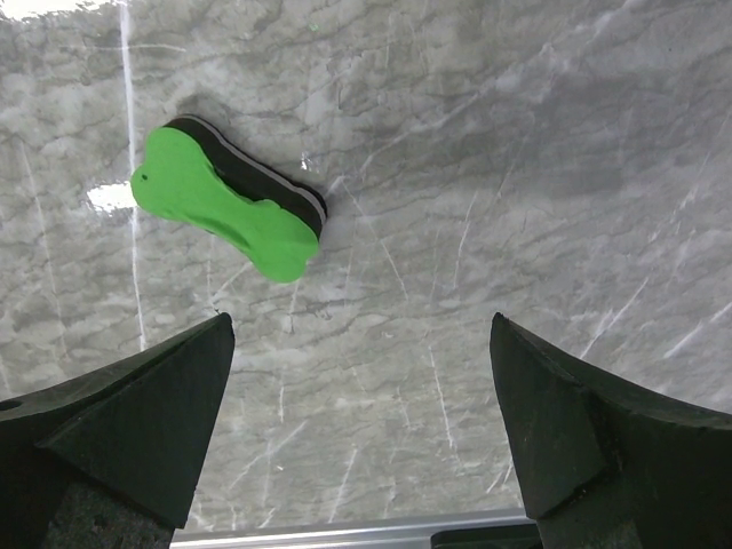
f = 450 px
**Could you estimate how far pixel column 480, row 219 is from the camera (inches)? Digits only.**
7.7

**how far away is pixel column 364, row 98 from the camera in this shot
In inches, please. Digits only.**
6.6

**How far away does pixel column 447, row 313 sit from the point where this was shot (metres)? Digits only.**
0.223

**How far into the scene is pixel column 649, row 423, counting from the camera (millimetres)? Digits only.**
63

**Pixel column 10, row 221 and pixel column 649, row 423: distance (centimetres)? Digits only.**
24.3

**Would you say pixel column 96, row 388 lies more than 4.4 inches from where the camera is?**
no

